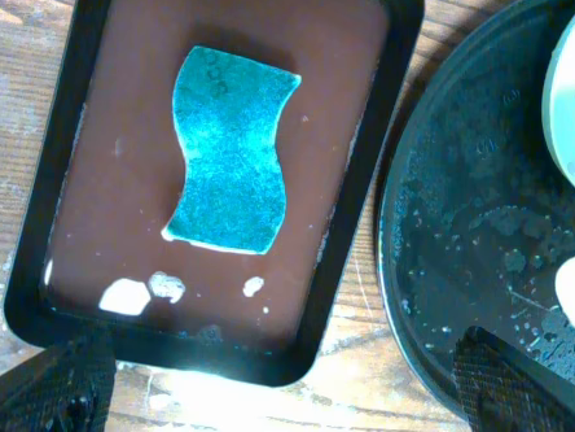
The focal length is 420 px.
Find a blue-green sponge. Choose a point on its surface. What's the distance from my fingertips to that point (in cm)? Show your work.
Where the fingertips would meet: pixel (280, 348), depth ≈ 9.5 cm
Blue-green sponge: pixel (231, 147), depth ≈ 25.3 cm
Forward = object depth - fingertip depth = 25.3 - 9.5 = 15.8 cm
Right of the fingertips ≈ -3.1 cm
Down from the fingertips ≈ -6.5 cm
Total distance = √(forward² + right² + down²) = √(15.8² + (-3.1)² + (-6.5)²) = 17.4 cm
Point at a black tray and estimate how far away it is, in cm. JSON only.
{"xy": [452, 225], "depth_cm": 31.2}
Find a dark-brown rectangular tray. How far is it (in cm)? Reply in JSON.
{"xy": [80, 187], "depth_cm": 26.0}
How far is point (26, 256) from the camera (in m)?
0.245
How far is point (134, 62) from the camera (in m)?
0.254
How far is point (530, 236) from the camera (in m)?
0.327
